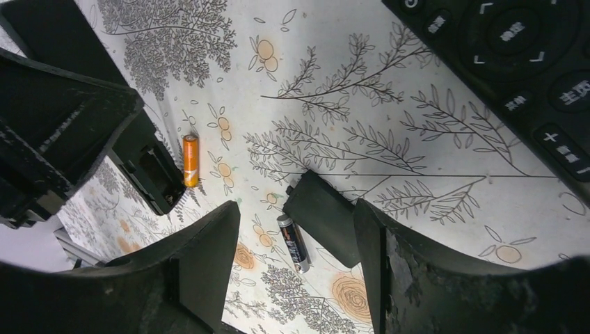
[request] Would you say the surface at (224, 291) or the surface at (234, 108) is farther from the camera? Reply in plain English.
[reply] Farther: the surface at (234, 108)
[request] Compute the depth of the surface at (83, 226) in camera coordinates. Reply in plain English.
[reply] About 49.4 cm.
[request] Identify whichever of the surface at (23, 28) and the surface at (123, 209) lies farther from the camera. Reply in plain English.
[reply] My answer is the surface at (123, 209).
